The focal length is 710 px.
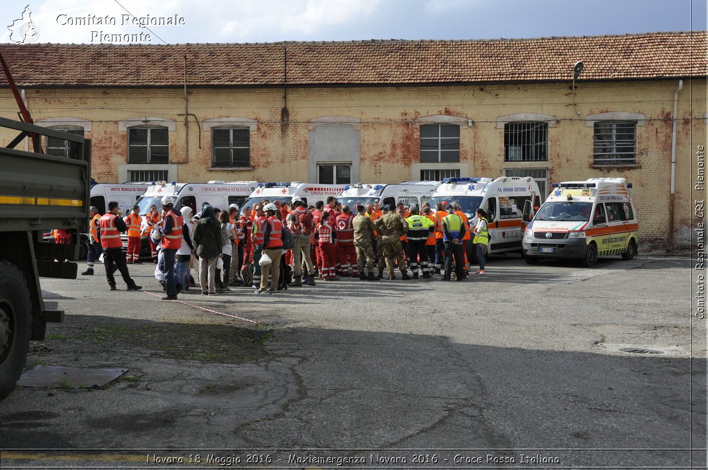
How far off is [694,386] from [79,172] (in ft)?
21.4

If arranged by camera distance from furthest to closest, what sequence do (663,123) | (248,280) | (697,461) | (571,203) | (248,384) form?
(663,123) > (571,203) > (248,280) > (248,384) > (697,461)

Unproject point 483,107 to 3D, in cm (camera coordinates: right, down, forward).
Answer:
(525, -519, 2866)

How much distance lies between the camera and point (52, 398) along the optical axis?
6027mm

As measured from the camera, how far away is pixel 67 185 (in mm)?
7031

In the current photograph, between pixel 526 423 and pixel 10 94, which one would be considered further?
pixel 10 94

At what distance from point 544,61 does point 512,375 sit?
24.3m

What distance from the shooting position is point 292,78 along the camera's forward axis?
29359 mm

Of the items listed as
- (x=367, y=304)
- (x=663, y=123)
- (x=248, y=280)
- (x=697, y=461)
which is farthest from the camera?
(x=663, y=123)

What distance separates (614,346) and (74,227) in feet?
21.3

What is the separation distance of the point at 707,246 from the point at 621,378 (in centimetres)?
815

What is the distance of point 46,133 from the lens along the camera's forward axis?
6.42m

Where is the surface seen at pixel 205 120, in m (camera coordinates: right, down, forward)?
(-6.21, -4.83, 29.64)

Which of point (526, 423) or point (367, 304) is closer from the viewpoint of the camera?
point (526, 423)

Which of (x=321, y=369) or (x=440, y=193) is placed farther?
(x=440, y=193)

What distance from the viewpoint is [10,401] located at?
5.92 meters

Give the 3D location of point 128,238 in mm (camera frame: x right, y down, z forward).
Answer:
(-6806, 120, 21328)

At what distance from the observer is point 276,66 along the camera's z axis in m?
30.0

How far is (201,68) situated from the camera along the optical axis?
30.1 m

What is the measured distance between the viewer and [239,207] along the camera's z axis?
23.3 m

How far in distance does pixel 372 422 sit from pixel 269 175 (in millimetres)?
24719

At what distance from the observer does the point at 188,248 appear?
44.9 ft

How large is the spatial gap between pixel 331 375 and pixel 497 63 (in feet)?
80.4
